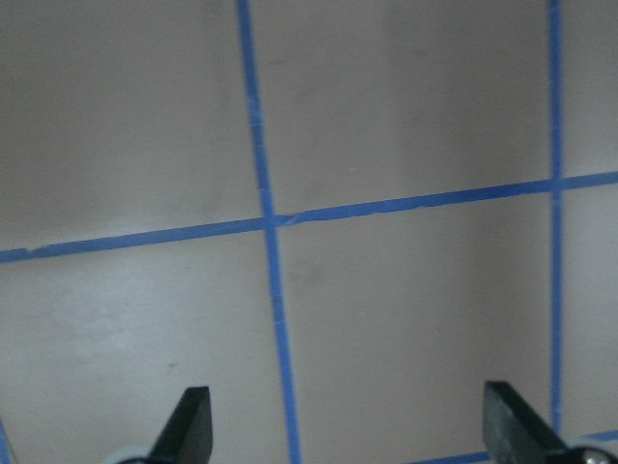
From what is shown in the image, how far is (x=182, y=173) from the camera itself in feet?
1.210

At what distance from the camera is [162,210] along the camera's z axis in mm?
373

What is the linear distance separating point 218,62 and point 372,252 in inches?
8.01

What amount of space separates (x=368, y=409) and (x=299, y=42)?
33.5 cm

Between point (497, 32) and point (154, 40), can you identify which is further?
point (497, 32)

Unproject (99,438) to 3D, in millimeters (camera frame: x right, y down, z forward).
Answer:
(-192, 187, 406)

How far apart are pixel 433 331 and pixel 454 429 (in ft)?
0.357

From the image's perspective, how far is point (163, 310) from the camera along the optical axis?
389mm

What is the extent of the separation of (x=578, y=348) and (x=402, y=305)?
0.188 m

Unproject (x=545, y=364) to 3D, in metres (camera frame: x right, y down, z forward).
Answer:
(0.230, 0.130, 0.440)

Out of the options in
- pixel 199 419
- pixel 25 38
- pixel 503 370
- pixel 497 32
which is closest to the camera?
pixel 199 419

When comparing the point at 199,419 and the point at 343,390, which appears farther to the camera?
the point at 343,390

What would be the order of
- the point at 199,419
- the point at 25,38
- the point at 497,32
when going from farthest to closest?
1. the point at 497,32
2. the point at 25,38
3. the point at 199,419

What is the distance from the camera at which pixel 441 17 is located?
0.366m

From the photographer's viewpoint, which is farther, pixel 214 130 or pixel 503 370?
pixel 503 370

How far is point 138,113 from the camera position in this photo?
14.03 inches

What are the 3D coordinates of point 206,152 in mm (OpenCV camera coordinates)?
(-86, -65, 367)

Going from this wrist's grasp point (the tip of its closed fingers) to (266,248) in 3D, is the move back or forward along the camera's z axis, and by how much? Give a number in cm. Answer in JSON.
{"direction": "forward", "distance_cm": 22.8}

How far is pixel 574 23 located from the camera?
378mm

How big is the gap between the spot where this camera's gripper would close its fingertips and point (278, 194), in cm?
24.1

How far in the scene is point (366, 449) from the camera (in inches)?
17.22

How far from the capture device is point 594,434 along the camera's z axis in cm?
46.2

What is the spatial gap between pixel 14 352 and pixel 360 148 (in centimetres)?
34.4

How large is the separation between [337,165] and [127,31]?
0.635 ft

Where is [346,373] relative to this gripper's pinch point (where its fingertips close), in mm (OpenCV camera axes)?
(21, 74, 259)

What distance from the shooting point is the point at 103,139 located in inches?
14.08

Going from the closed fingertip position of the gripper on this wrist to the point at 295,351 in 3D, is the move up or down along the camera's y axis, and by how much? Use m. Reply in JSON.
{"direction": "down", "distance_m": 0.051}
